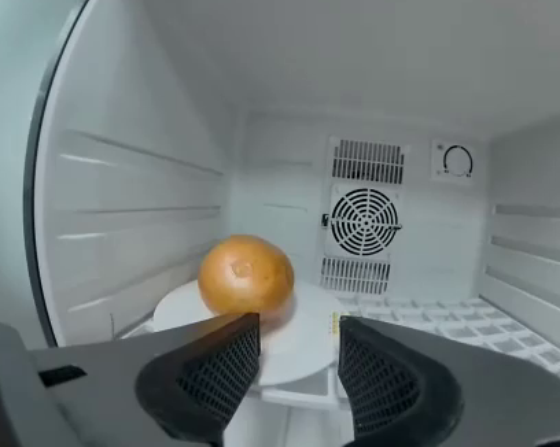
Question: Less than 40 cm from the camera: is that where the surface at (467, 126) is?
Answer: Yes

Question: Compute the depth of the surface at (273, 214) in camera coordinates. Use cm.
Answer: 26.8 cm

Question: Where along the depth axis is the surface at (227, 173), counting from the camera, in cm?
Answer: 25.8 cm

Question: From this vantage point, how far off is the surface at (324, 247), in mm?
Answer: 257 mm

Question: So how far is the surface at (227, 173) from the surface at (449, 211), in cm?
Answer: 29.4 cm

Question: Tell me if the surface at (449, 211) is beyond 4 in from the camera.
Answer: Yes

